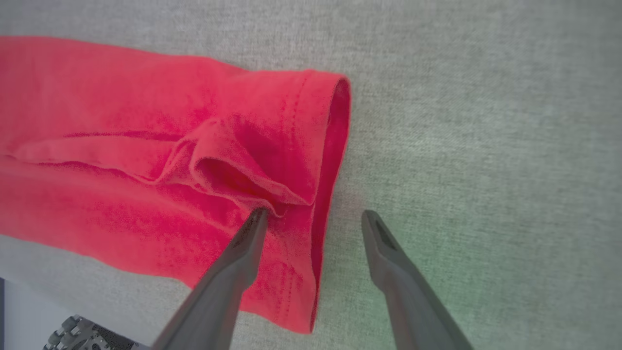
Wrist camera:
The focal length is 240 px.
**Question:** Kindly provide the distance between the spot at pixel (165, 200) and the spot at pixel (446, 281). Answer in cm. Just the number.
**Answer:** 13.8

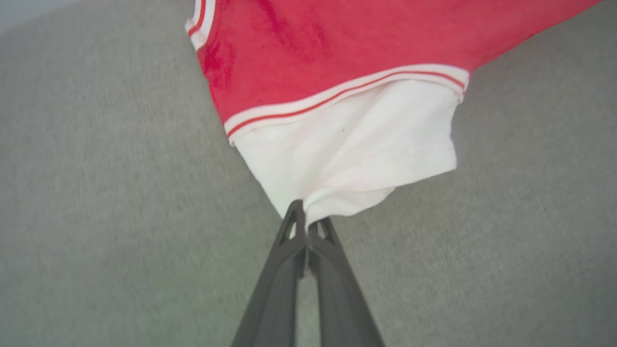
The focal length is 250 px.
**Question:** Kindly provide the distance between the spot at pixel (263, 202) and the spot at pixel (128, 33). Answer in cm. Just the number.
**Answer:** 20.7

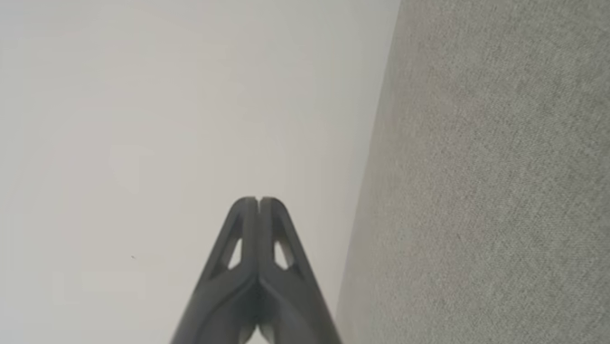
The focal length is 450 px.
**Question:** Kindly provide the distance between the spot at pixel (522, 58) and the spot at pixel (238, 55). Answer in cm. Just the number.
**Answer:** 35.5

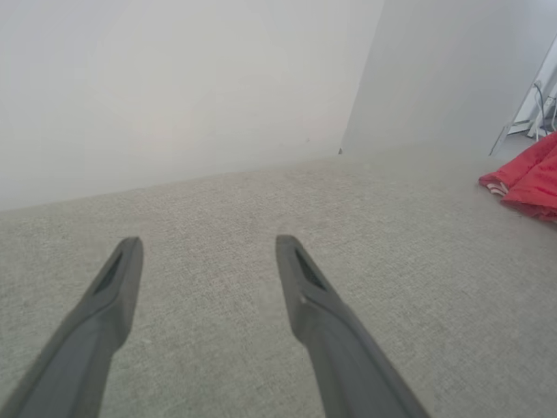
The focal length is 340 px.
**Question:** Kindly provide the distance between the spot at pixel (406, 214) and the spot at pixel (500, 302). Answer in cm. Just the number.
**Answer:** 9.7

